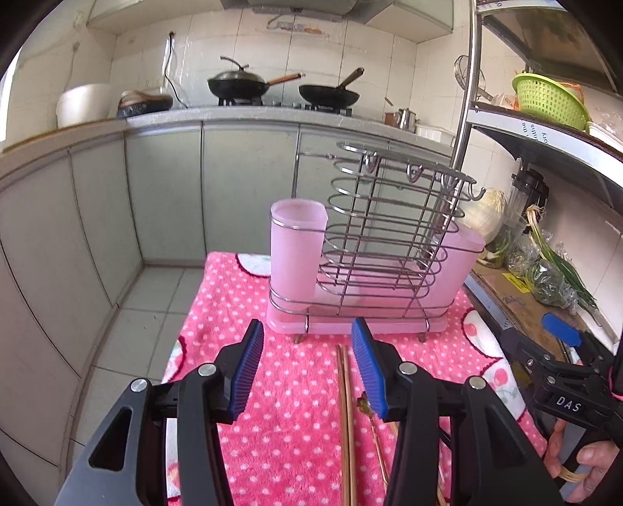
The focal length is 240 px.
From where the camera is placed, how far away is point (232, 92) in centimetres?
88.1

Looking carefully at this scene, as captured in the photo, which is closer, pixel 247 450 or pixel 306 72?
pixel 247 450

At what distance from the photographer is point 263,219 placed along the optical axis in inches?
41.38

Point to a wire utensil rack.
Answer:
(374, 249)

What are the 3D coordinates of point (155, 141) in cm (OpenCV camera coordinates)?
(-64.2, -51.1, 75.5)

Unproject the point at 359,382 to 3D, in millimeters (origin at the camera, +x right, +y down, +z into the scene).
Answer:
(62, 145, 264)

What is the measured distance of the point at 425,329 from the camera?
1.009ft

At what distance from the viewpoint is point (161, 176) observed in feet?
2.775

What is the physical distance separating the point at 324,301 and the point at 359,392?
125 mm

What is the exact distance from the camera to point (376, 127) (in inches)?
34.09

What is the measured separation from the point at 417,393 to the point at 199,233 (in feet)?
3.720

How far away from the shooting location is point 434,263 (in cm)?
28.7

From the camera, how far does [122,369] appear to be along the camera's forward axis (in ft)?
1.975

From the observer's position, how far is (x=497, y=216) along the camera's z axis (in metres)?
0.465

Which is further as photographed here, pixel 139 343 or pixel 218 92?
pixel 218 92

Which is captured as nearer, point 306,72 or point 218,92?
point 218,92

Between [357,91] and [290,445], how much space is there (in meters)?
1.672

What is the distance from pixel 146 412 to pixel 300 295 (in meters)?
0.240

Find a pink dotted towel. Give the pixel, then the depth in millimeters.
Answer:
(304, 409), 228 millimeters
